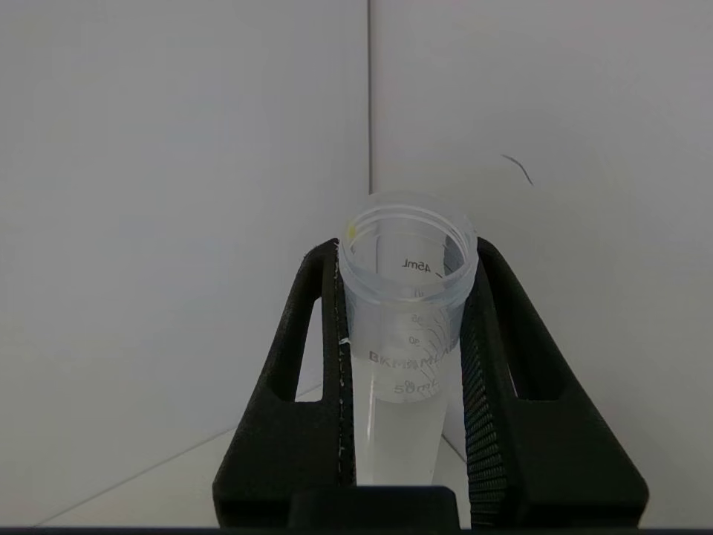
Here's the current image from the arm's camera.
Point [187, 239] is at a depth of 277 millimeters.
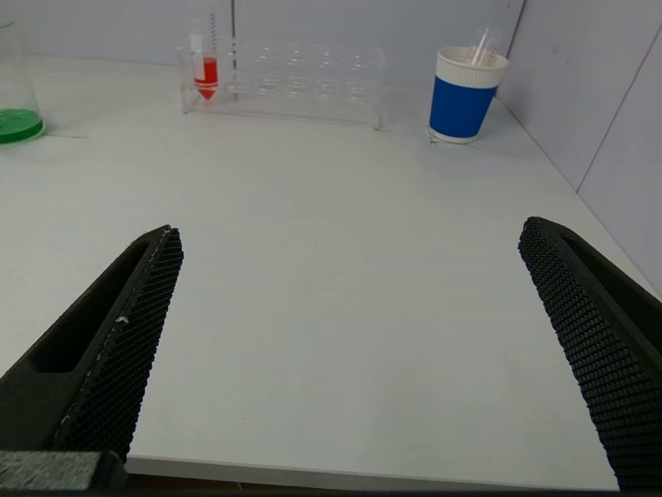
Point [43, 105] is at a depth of 511 millimeters.
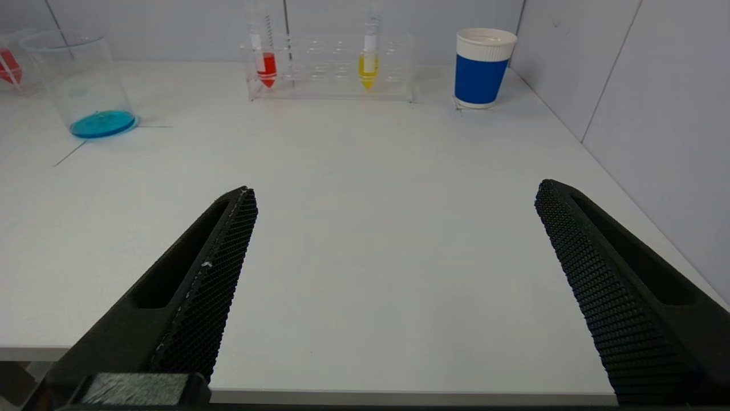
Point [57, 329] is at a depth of 238 millimeters.
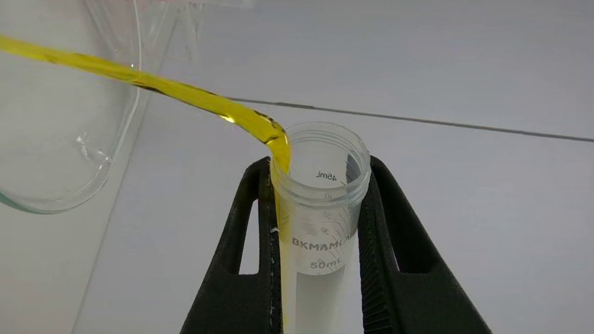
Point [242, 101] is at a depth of 413 millimeters.
